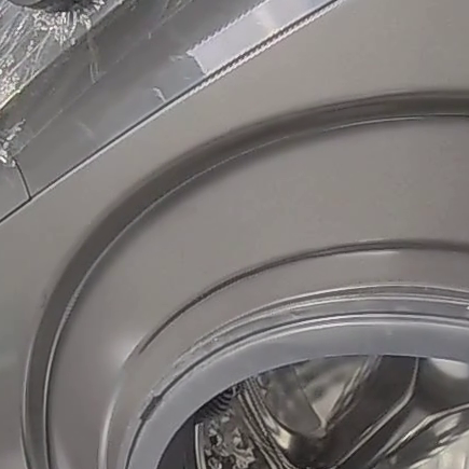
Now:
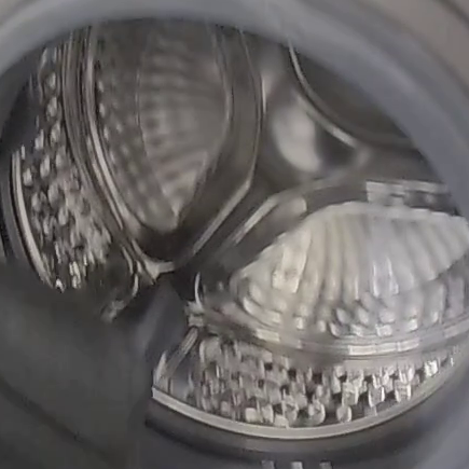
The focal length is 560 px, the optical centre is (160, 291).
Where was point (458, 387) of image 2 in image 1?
out of view
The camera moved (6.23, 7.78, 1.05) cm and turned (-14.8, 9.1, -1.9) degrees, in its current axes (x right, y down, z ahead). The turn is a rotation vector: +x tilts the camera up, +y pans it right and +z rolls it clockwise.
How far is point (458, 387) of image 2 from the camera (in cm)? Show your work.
Same point in image 1: out of view, so can't triangulate
Depth ≈ 28.0 cm
